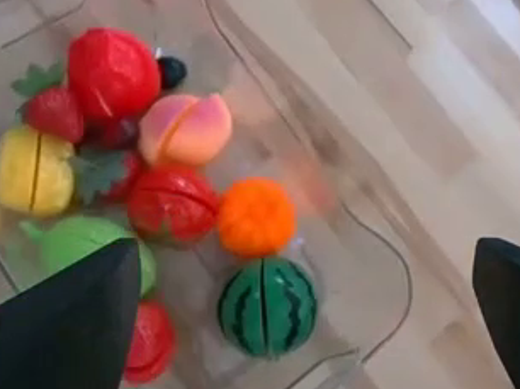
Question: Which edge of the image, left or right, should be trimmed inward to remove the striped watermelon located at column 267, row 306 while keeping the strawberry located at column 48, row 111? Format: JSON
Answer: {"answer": "right"}

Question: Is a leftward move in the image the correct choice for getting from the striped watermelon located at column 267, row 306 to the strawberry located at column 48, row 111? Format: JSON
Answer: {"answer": "yes"}

